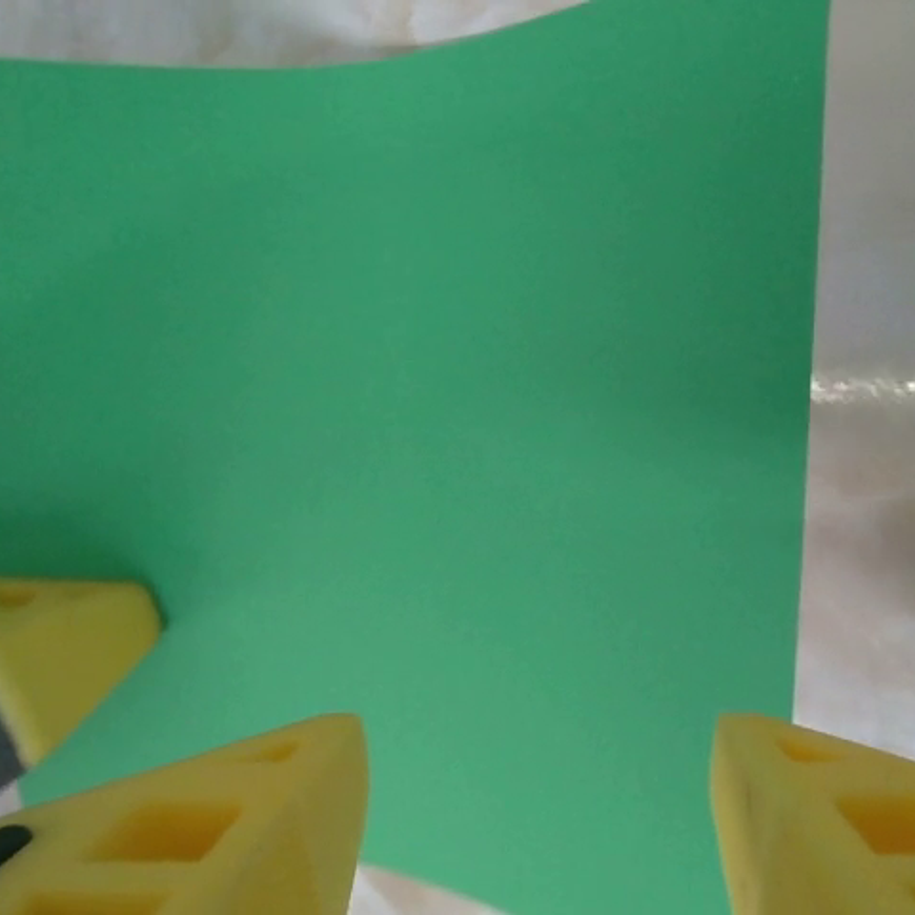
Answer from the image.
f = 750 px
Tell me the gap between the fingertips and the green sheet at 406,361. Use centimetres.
Roughly 9.4 centimeters
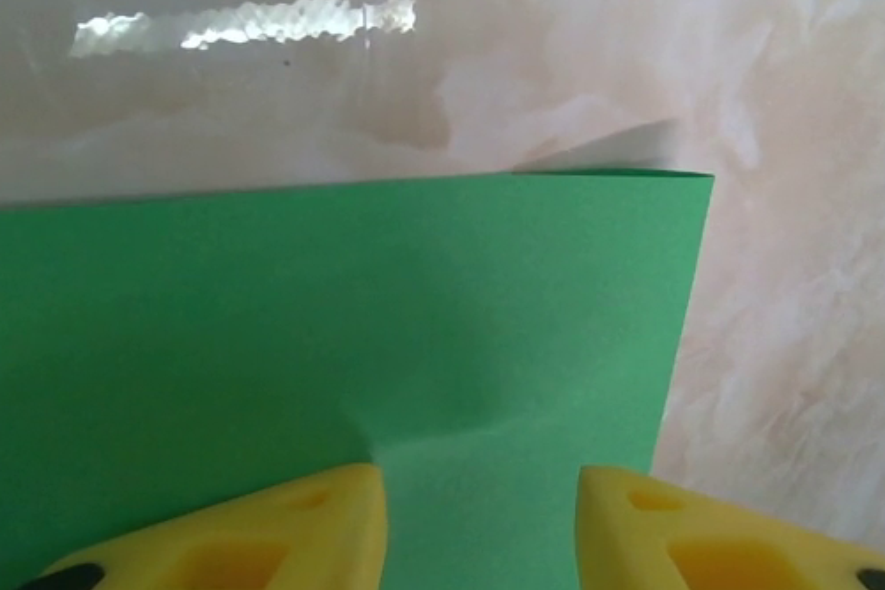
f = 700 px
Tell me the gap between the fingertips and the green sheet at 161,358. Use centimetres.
Roughly 4.6 centimeters
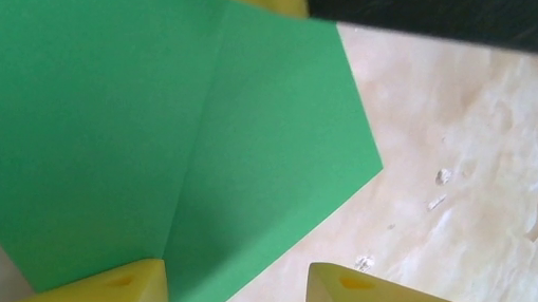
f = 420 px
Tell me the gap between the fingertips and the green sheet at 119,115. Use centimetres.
Roughly 4.5 centimeters
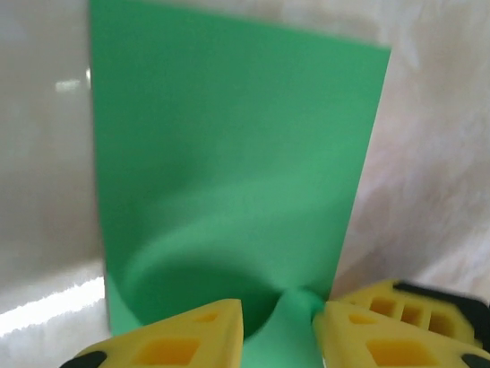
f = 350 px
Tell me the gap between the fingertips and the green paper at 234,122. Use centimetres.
Roughly 5.8 centimeters
